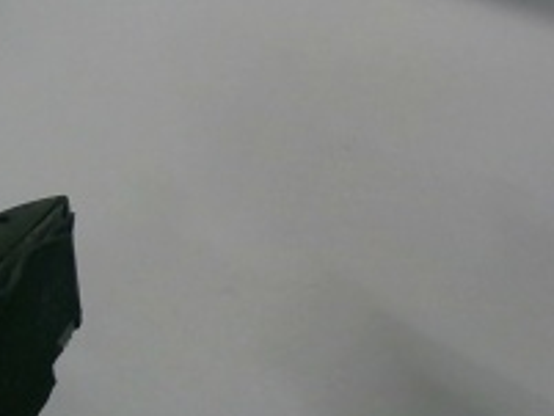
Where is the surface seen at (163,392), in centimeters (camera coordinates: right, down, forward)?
(-2.7, 4.4, 14.3)

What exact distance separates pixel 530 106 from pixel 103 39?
0.138m

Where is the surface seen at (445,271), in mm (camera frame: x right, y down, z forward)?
(42, 16, 152)

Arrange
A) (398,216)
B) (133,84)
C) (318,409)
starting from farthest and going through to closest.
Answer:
(133,84) → (398,216) → (318,409)

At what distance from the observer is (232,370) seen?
14.4cm

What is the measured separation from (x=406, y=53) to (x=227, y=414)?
11.9 centimetres

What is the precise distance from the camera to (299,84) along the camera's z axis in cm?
18.4

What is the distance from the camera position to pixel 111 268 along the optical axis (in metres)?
0.160

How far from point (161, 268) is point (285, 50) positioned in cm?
8.1

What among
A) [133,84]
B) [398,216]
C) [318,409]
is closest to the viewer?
[318,409]

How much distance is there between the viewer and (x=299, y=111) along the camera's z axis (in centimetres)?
17.9

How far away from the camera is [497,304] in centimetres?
14.7

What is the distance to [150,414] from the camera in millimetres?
141

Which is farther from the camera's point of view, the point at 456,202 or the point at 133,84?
the point at 133,84

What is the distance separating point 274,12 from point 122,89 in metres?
0.057

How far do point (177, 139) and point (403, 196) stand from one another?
2.68 inches

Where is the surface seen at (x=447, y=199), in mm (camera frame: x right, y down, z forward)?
(46, -2, 161)

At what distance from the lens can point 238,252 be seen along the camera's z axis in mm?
159

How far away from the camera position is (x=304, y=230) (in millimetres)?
160

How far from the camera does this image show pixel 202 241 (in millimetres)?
161

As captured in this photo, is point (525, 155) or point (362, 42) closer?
point (525, 155)

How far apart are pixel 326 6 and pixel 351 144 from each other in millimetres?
56

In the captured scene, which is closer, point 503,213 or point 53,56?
point 503,213
